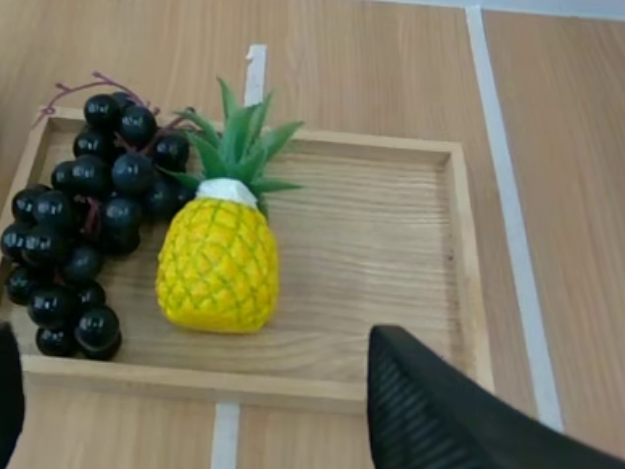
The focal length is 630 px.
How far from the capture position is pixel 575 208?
404 millimetres

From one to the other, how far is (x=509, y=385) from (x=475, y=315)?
0.146 ft

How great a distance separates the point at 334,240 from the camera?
14.26 inches

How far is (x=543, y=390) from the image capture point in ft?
1.14

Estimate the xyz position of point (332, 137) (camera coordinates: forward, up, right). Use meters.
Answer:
(0.378, 0.059, 0.012)

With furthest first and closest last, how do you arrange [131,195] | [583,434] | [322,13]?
[322,13], [583,434], [131,195]

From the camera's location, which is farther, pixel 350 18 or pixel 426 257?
pixel 350 18

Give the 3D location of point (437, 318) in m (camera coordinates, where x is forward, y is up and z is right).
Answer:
(0.348, -0.045, 0.067)

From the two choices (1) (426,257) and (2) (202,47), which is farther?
(2) (202,47)

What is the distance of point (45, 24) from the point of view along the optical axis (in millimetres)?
423

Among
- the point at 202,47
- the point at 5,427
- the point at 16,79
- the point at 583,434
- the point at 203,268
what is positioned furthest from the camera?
the point at 202,47

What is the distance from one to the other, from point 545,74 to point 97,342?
35.8 centimetres

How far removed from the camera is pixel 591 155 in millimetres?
427

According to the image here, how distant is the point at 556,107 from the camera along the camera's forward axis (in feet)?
1.45

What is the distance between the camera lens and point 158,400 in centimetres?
31.6

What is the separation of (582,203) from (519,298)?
0.281ft

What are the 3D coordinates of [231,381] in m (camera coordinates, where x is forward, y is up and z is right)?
(0.304, -0.070, -0.040)

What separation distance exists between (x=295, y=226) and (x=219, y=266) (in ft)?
0.29

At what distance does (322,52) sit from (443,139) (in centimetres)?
10.6

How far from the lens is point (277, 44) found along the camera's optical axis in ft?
1.44

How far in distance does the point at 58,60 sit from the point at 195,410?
25.4 cm

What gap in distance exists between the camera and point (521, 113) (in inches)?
17.17

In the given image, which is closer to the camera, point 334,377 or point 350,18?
point 334,377
